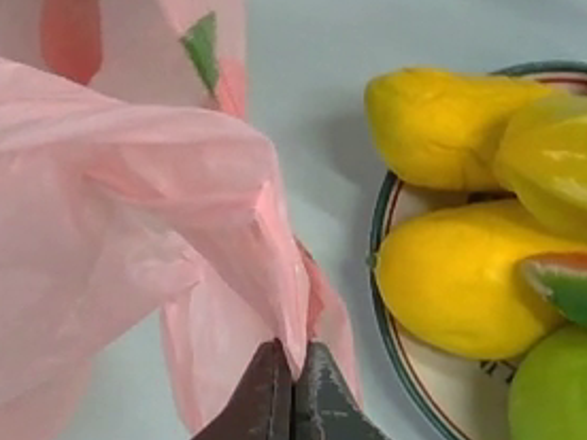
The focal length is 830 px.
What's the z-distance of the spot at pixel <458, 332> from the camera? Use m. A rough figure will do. The spot at pixel <458, 332> sits about 0.32 m away.
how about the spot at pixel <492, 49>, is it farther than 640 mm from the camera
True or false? False
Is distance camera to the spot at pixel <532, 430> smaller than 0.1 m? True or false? False
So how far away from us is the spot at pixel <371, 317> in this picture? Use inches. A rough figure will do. About 14 in from the camera.
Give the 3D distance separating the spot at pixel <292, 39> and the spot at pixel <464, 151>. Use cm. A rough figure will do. approx 11 cm
